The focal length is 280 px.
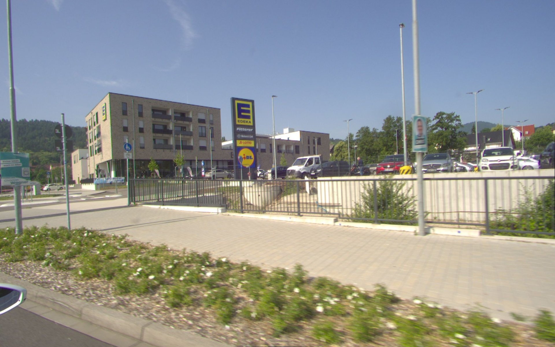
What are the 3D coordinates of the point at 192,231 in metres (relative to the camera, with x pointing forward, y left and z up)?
(8.16, 2.46, -1.45)

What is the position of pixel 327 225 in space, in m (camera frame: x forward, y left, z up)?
(8.40, -1.48, -1.34)

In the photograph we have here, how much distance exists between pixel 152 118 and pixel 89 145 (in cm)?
2548

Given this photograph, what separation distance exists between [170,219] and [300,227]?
15.8 ft

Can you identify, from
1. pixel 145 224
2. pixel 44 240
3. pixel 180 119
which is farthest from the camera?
pixel 180 119

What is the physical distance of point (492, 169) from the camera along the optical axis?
1410 cm

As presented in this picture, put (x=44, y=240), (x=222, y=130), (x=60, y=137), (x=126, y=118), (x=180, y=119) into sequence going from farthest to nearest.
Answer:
(x=222, y=130) > (x=180, y=119) > (x=126, y=118) > (x=60, y=137) > (x=44, y=240)

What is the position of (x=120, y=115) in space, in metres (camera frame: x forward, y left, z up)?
(54.92, 30.56, 11.84)

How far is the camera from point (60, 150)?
7888mm

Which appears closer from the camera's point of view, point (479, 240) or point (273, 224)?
point (479, 240)

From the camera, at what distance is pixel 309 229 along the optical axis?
7.98 meters

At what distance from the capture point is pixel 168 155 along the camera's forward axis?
61180 mm

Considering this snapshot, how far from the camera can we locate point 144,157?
57747 millimetres

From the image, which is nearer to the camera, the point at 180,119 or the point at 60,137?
the point at 60,137

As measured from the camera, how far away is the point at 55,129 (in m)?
7.74

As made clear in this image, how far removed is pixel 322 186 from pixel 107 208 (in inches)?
464

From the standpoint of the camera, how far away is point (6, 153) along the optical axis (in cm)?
743

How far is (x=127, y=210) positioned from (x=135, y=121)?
167 feet

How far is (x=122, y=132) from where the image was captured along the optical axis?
55.1 metres

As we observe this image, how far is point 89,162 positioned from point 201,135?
30805 millimetres

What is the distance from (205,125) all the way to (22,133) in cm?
6163

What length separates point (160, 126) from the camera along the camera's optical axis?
66.9 metres

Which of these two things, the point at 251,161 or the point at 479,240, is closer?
the point at 479,240
